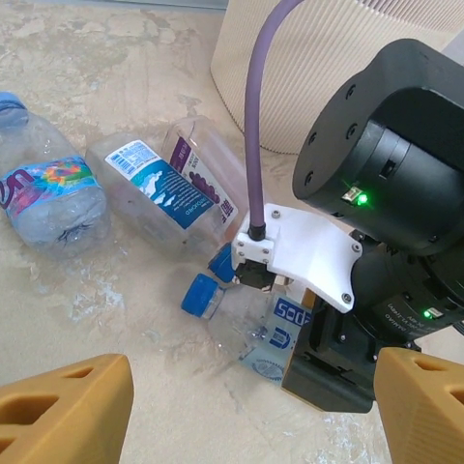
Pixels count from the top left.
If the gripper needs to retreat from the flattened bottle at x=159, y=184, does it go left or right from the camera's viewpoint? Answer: Right
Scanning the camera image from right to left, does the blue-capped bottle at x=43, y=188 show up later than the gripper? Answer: Yes
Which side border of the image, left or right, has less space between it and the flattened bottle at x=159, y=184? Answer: Left
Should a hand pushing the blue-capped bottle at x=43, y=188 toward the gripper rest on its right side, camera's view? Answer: No
